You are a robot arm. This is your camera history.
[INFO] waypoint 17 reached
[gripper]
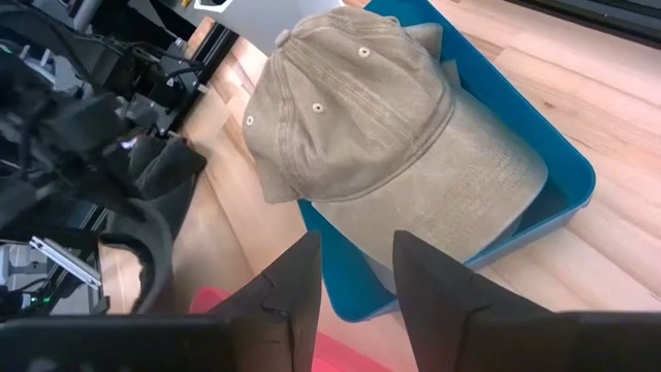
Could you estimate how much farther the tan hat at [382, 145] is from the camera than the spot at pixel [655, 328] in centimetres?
19.6 centimeters

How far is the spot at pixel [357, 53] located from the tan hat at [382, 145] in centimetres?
7.3 centimeters

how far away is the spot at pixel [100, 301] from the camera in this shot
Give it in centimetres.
60.6 centimeters

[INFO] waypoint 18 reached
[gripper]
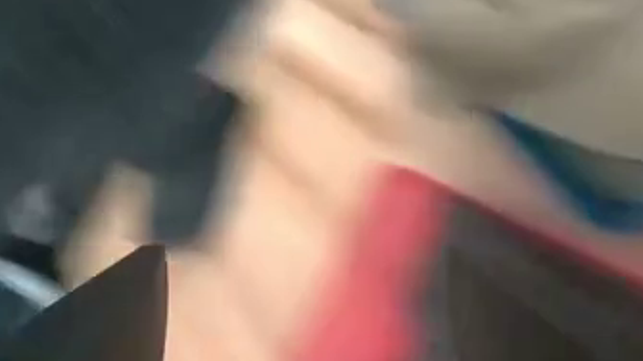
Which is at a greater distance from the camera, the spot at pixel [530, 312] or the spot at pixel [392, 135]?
The spot at pixel [392, 135]

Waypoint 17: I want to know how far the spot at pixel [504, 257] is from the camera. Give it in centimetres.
24.9 centimeters

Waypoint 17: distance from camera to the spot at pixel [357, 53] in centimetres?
24.6 centimeters

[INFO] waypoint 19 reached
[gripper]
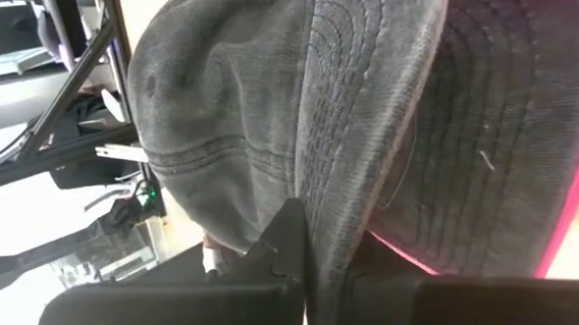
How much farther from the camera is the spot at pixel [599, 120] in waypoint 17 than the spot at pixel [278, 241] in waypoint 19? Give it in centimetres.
16.5 centimeters

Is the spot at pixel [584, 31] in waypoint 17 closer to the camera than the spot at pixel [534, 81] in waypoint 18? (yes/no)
Yes

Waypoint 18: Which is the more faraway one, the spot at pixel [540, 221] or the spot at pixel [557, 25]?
The spot at pixel [540, 221]

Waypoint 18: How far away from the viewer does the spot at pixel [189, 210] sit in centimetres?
63.8 centimeters

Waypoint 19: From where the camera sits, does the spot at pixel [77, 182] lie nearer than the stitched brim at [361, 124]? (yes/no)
No

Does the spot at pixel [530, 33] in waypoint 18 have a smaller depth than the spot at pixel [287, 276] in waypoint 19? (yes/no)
No

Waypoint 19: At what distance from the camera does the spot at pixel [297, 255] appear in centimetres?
6.8 centimeters

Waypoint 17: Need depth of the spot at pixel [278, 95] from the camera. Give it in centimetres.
26.2 centimeters

